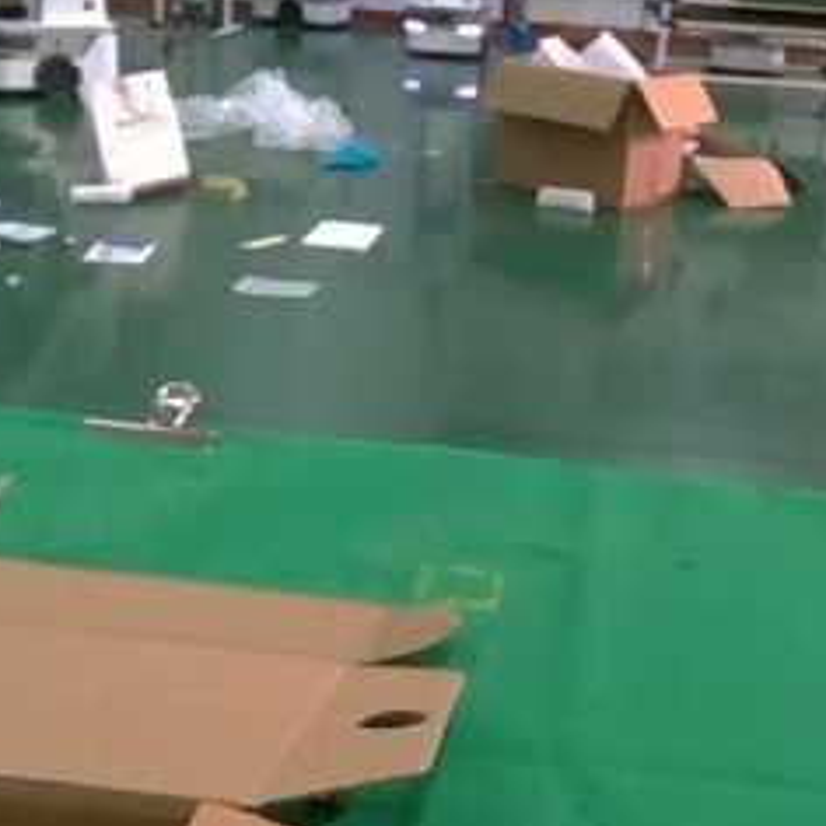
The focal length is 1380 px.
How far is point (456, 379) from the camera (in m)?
2.897
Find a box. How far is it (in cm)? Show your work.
Pixel: (579, 127)
Endpoints: (498, 126), (685, 147)
Apparent size = √((685 - 498)² + (147 - 126)²) = 188 px
Actual size ≈ 57.0 cm
Distance = focal length · actual size / apparent size = 1380 · 57.0 / 188 = 418.4 cm
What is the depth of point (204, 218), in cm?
369.7
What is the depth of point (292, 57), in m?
5.363
